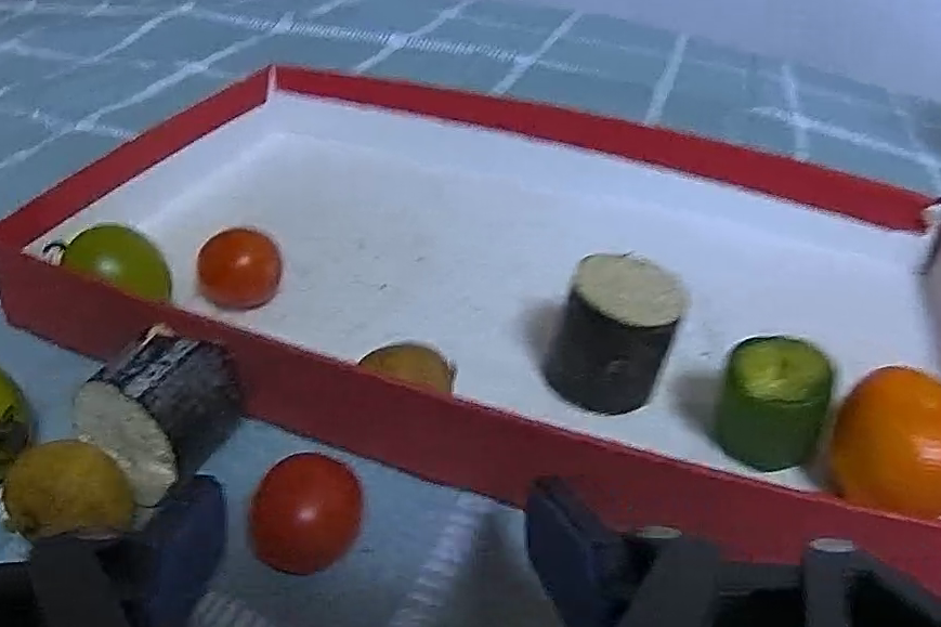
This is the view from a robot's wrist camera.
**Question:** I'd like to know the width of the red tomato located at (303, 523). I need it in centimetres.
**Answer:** 2.5 cm.

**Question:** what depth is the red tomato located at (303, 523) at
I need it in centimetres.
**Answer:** 16.8 cm.

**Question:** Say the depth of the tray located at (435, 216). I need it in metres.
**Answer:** 0.316 m.

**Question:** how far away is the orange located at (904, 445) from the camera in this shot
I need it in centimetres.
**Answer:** 16.8 cm.

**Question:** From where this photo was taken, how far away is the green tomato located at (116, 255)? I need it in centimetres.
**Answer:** 23.4 cm.

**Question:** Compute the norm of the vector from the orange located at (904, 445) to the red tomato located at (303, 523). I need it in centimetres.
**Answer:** 14.8 cm.

